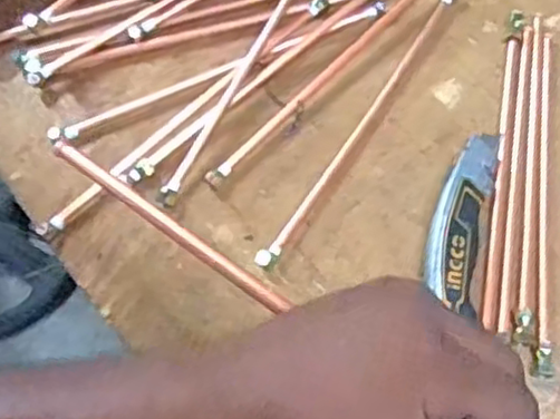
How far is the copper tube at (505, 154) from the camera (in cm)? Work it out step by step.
Edge pixels: (519, 14), (489, 330)
Physical span ≈ 25.8 cm
Apparent span = √((519 - 489)² + (330 - 14)²) = 317 px
Focal length ≈ 760 px
Depth = focal length × physical span / apparent span = 760 × 25.8 / 317 = 61.9 cm
